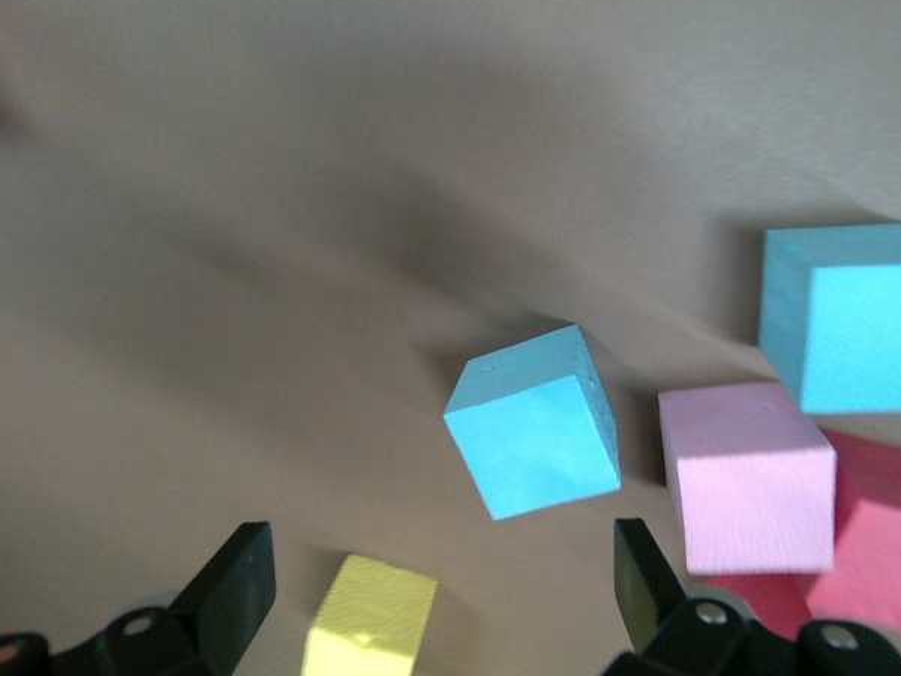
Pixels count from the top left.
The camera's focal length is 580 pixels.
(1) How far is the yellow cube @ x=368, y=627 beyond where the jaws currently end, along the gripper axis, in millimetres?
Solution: 146 millimetres
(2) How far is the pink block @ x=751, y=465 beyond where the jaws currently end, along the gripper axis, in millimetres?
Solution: 71 millimetres
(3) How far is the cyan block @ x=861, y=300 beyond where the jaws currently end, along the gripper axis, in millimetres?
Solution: 53 millimetres
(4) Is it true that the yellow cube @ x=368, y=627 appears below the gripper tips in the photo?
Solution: Yes
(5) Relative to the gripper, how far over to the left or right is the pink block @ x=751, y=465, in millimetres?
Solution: Right: 121 millimetres
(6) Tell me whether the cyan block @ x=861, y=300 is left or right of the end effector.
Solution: Right
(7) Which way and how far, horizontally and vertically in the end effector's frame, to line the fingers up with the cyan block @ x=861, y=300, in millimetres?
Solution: Right: 150 millimetres / up: 61 millimetres
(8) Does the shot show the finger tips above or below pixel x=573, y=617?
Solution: Above
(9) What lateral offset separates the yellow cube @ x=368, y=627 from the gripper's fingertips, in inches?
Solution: Left: 2.1 inches
